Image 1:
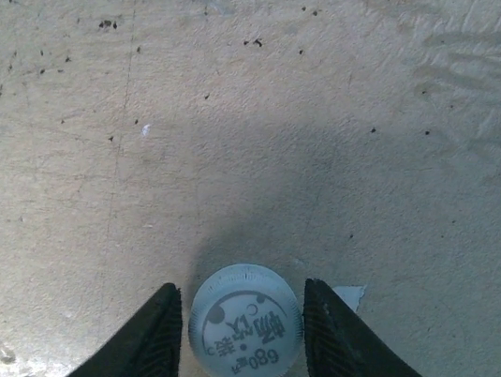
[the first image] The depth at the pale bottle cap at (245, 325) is 0.09 metres.
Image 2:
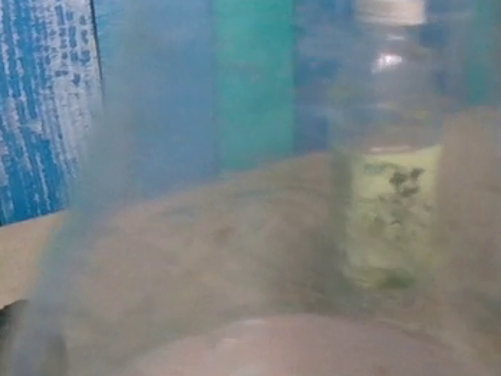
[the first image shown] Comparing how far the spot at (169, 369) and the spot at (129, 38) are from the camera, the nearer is the spot at (169, 369).
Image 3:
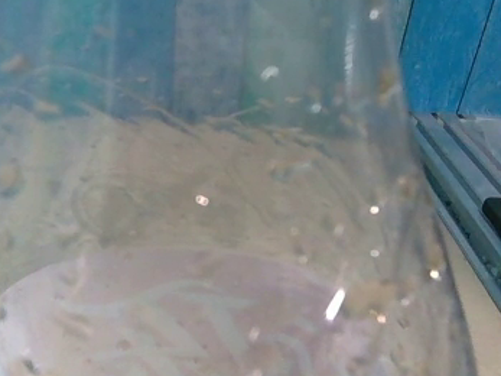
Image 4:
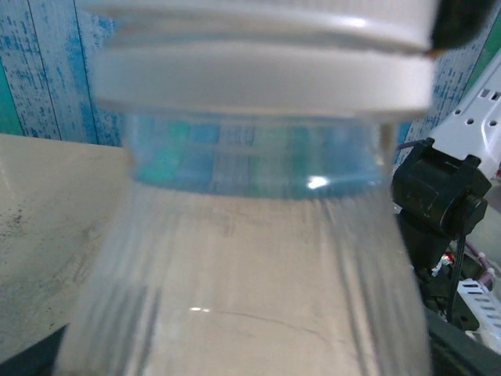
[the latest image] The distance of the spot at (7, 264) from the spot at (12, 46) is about 0.46 metres.
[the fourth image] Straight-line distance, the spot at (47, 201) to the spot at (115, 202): 0.09 metres.
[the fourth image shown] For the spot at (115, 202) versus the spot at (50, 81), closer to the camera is the spot at (115, 202).
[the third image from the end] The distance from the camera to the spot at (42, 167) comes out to 0.48 metres.
